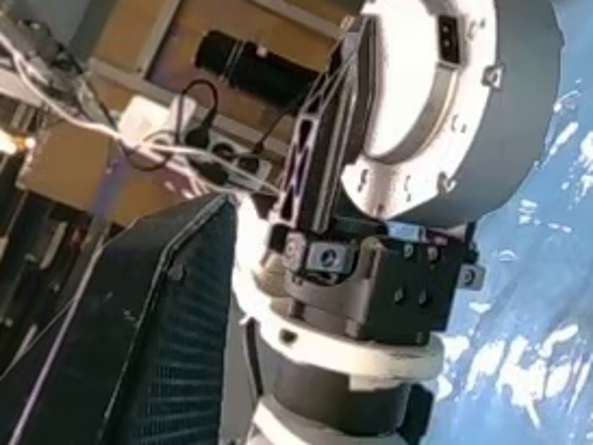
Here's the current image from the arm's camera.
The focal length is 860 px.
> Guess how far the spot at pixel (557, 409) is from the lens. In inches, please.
Roughly 15.0 inches.
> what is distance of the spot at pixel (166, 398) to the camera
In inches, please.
Roughly 3.0 inches.
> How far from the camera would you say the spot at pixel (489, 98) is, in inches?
Roughly 8.2 inches.
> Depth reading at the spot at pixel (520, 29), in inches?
Roughly 8.4 inches.
